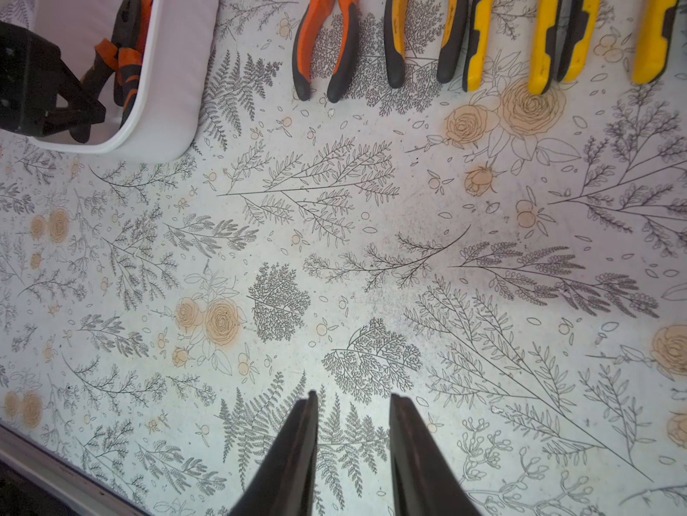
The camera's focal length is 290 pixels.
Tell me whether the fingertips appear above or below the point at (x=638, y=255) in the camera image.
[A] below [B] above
A

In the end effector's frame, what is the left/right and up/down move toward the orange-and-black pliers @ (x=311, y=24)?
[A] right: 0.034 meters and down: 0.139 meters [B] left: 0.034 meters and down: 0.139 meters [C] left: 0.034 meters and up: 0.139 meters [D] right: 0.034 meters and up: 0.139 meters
C

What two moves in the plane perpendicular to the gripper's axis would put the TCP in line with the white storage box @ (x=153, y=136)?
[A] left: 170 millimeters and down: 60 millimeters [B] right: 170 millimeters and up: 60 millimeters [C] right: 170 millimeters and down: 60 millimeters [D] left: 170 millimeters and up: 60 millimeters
D

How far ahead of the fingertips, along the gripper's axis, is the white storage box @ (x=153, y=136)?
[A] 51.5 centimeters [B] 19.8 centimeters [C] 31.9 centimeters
B

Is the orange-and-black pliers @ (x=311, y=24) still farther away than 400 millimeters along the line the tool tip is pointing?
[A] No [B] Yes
A

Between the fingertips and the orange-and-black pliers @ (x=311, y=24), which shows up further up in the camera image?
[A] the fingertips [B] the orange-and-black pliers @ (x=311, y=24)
B

